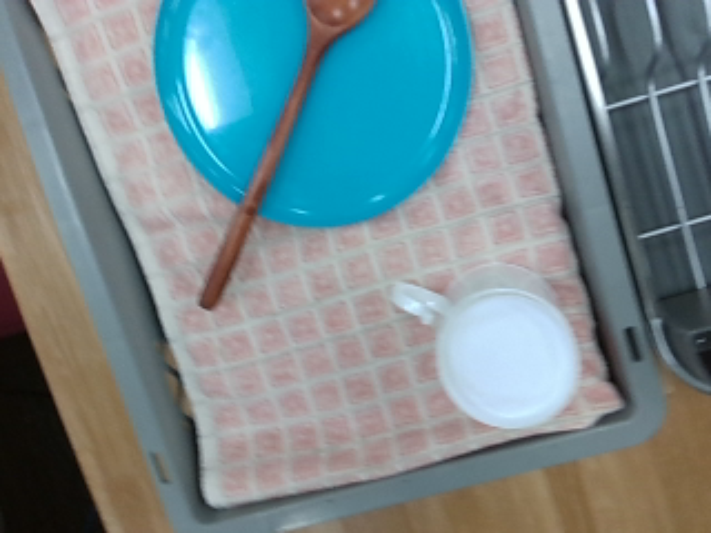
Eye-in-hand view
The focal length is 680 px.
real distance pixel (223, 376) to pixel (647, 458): 31.9 centimeters
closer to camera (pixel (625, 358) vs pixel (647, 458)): Pixel (625, 358)
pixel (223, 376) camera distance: 42.0 centimeters
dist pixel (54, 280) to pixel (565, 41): 39.8 centimeters
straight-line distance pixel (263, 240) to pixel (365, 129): 9.2 centimeters
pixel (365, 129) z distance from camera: 38.8 centimeters
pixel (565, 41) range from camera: 35.0 centimeters
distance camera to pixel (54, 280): 51.7 centimeters
